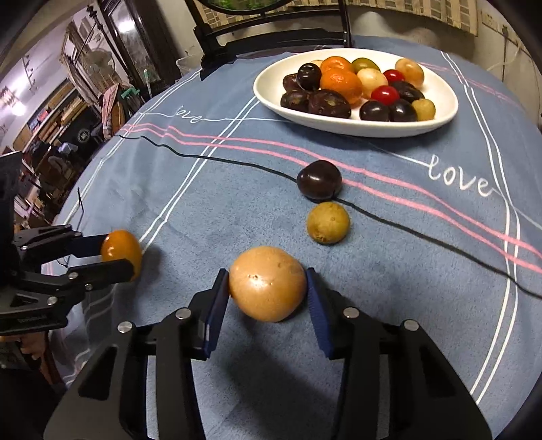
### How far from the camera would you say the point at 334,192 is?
about 14.1 cm

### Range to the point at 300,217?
about 14.9 cm

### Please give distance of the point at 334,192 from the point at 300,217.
about 3.0 cm

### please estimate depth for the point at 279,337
about 11.0 cm

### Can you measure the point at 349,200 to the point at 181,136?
about 24.3 cm

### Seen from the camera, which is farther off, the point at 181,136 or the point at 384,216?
the point at 181,136

